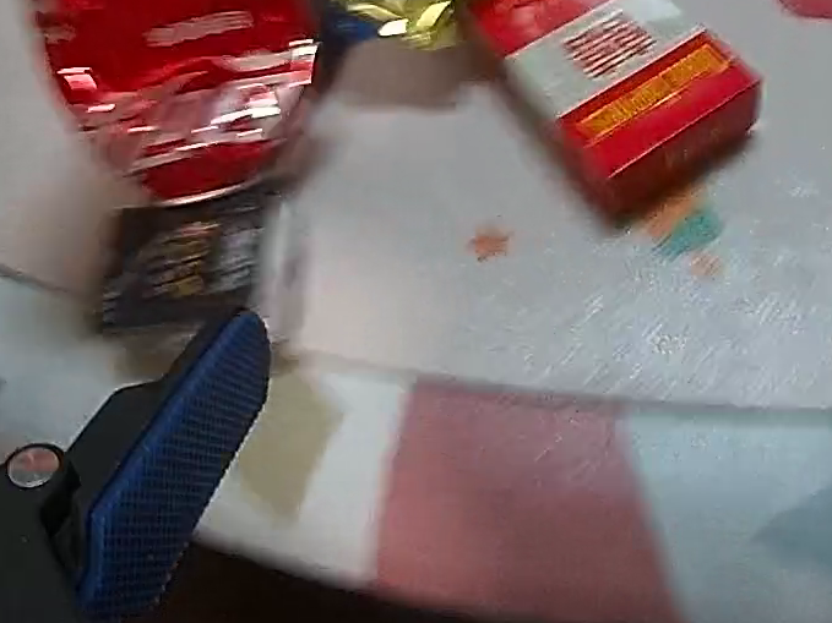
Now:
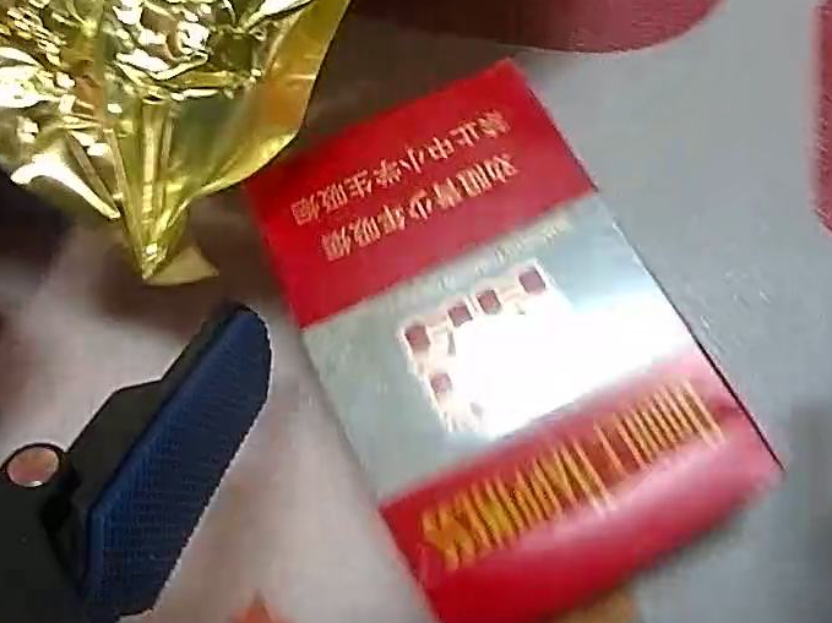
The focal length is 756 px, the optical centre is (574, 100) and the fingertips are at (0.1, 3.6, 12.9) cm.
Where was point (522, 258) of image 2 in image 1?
[620, 8]
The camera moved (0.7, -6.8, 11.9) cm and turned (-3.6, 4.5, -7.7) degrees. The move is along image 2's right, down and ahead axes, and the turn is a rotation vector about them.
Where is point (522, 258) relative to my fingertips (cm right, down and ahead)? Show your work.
In image 1: (620, 8)
Lens distortion: small
Without the rotation = (620, 8) rotated by (3.6, -4.5, 7.7) degrees = (576, -37)
Parallax in y = -37 - 258 = -295 px
Pixels from centre = -37 - 100 = -137 px
Depth = (focal length * move down - pixels from centre * move ahead) / parallax = (756 * (-6.8) - (-137) * 11.9) / (-295) = (-5140.8 - (-1630.3)) / (-295) = -3510.5 / (-295) = 11.9 cm
Right of the camera = (x - centre x) * depth / focal length = (522 - 574) * 11.9 / 756 = -0.8 cm
Down from the camera = (y - centre y) * depth / focal length = (258 - 100) * 11.9 / 756 = 2.5 cm
Offset = (right, down, depth) - fingertips = (-0.8, 2.5, 11.9) - (0.1, 3.6, 12.9) = (-0.9, -1.1, -1.0) cm
Would closing now pinch that exact spot? maybe
